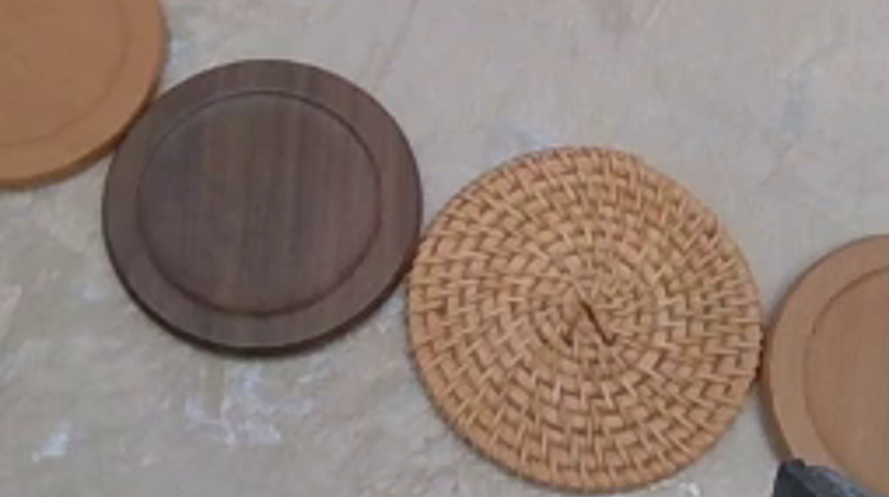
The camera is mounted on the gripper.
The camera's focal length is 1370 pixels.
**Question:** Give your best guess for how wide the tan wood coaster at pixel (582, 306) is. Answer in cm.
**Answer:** 9.8 centimetres

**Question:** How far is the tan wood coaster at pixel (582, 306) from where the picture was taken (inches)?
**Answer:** 14.9 inches

